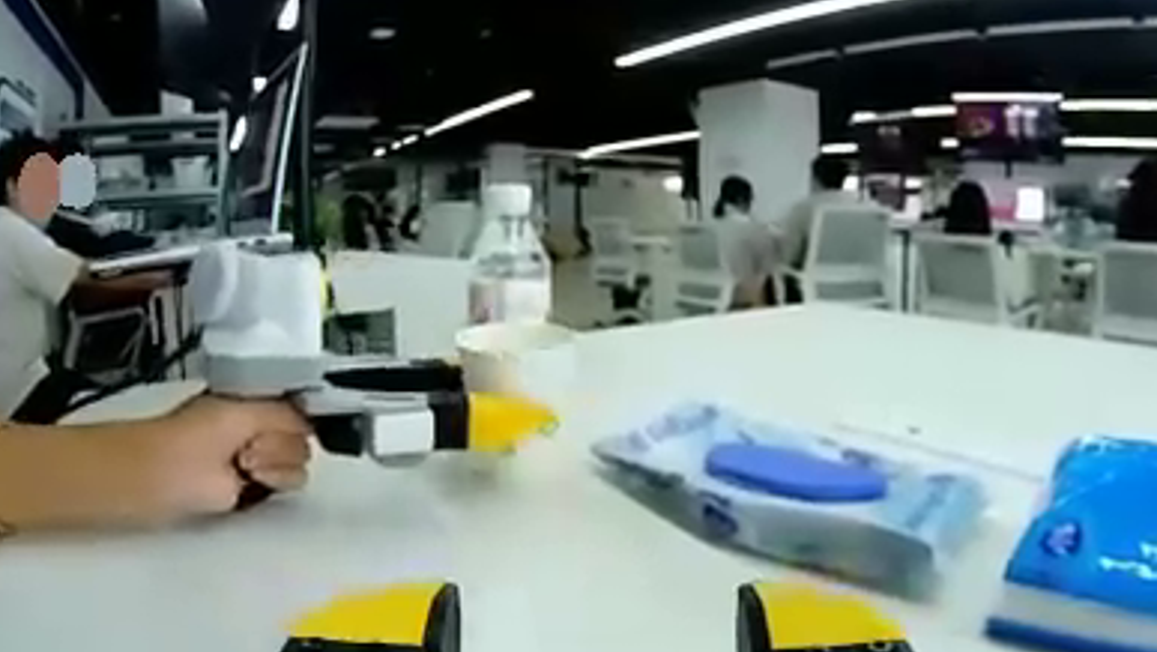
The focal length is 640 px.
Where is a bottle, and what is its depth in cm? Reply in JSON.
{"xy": [506, 264], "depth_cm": 44.2}
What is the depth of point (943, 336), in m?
0.846
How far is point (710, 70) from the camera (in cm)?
509.4
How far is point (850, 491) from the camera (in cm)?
29.7
